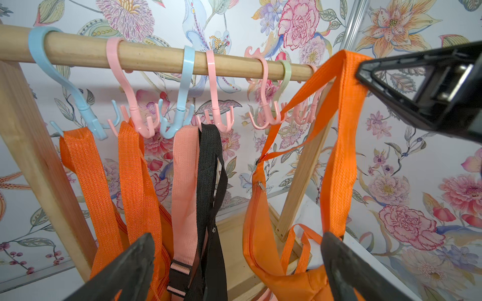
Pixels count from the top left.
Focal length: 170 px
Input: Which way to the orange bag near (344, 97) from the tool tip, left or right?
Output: The orange bag near (344, 97)? right.
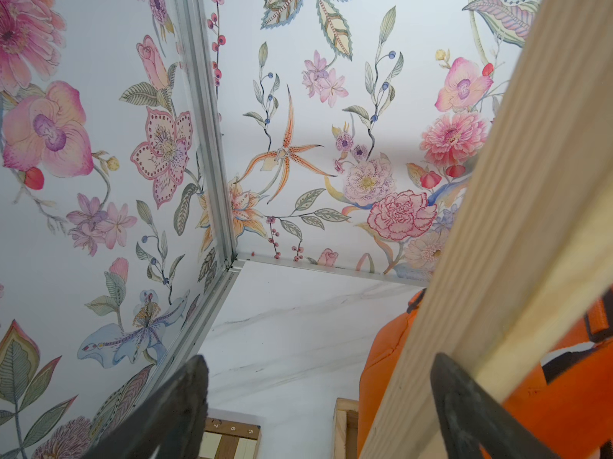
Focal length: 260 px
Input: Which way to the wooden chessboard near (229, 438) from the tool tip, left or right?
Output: The wooden chessboard near (229, 438)? left.
